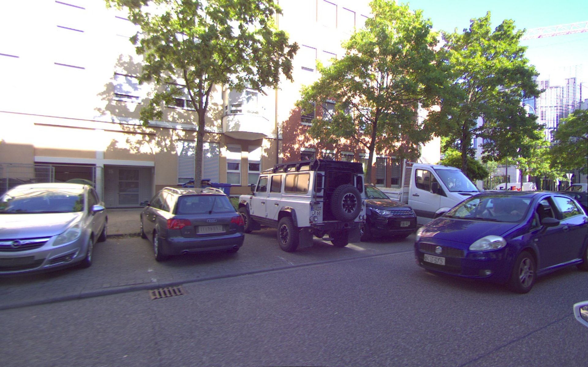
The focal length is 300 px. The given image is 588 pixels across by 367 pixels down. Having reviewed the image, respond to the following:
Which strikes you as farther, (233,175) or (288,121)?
(288,121)

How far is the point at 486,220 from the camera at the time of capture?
5.19 metres

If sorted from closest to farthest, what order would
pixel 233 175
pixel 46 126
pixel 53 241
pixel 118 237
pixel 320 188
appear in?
pixel 53 241, pixel 320 188, pixel 118 237, pixel 46 126, pixel 233 175

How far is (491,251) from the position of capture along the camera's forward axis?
183 inches

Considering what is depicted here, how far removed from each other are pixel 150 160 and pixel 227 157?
423 cm

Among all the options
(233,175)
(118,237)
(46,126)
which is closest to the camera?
(118,237)

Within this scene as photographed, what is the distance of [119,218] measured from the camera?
1104 centimetres

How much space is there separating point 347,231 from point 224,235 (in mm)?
3096

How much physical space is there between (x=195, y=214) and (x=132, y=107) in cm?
1251

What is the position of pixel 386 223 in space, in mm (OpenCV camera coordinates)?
(2515, 1011, 8415)

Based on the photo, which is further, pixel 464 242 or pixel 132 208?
pixel 132 208

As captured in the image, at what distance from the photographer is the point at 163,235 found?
548 centimetres

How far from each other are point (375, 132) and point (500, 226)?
16342 mm

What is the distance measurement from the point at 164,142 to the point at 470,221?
15.2m

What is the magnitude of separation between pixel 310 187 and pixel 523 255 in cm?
379

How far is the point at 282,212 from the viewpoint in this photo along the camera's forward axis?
7666mm

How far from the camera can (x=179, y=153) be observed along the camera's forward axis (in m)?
16.8

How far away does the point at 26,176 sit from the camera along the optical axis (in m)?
12.3

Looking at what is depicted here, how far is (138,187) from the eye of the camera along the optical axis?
17.4 metres

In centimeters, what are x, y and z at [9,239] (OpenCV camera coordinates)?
(-435, 78, 458)

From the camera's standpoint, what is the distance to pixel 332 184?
6489 millimetres

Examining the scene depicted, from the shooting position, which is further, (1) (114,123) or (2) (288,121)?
(2) (288,121)

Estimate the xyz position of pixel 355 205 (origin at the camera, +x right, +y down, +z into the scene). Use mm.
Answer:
(1317, 418, 6711)
